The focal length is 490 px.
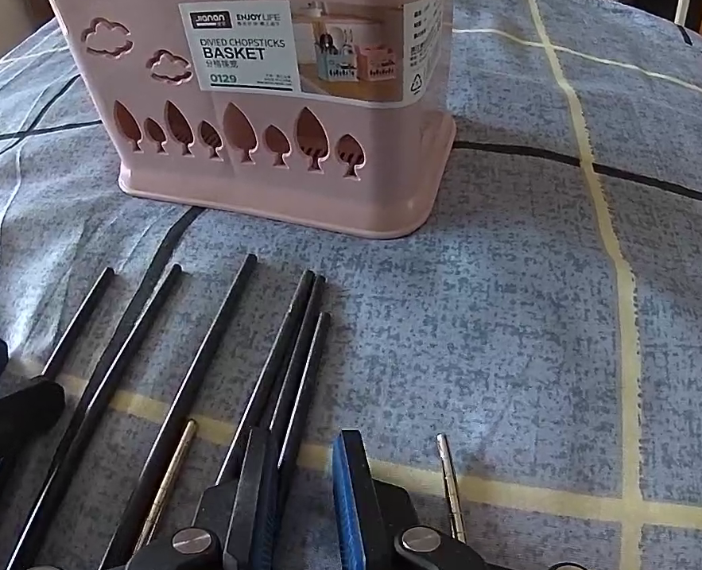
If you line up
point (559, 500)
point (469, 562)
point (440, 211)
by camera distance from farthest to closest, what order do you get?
point (440, 211), point (559, 500), point (469, 562)

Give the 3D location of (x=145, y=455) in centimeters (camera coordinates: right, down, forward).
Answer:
(-5.9, 4.8, 12.5)

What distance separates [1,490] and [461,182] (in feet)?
0.673

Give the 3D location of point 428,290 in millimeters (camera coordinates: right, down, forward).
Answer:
(26, 2, 159)

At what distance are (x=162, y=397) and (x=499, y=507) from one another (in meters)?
0.102

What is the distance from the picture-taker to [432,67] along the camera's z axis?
15.3 centimetres

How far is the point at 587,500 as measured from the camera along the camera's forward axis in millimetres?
111

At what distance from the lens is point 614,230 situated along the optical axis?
0.175 metres

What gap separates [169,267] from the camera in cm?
17.2

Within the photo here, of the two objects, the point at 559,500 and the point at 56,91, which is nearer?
the point at 559,500

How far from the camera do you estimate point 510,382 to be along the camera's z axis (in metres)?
0.136

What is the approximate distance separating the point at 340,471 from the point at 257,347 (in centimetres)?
5.8

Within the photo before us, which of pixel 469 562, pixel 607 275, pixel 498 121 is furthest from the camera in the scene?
pixel 498 121

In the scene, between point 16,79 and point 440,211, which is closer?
point 440,211

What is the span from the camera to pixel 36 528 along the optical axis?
0.108m

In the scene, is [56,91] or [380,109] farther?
[56,91]

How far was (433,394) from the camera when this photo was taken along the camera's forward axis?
136 mm

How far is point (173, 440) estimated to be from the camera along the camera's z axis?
129 millimetres

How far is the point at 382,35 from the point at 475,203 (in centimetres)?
8.4

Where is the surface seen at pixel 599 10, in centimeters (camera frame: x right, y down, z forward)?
(23.2, -25.3, 35.5)

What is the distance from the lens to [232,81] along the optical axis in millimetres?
150

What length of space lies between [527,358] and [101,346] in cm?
13.9

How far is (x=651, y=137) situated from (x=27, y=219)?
1.046ft
